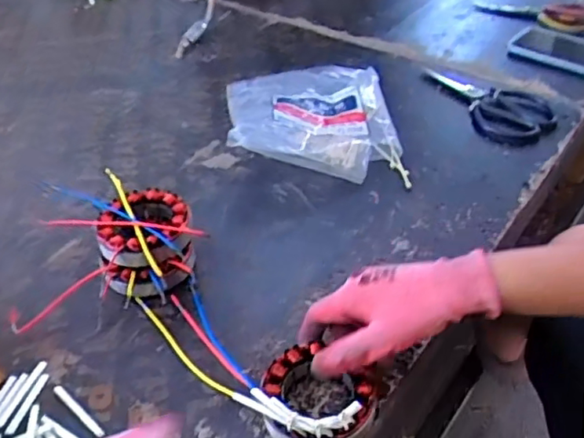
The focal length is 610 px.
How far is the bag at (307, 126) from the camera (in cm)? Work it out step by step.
Edge pixels: (226, 143), (402, 148)
Actual size across the line of sight ≈ 21.9 cm
Size in the image = sqrt((402 - 226)^2 + (148 - 143)^2) = 176 px
Depth = focal length * actual size / size in the image = 610 * 21.9 / 176 = 75.9 cm
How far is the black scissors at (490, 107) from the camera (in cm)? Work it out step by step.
Edge pixels: (425, 76), (550, 106)
Actual size across the line of sight ≈ 16.8 cm
Size in the image = sqrt((550 - 425)^2 + (106 - 76)^2) = 129 px
Depth = focal length * actual size / size in the image = 610 * 16.8 / 129 = 79.4 cm
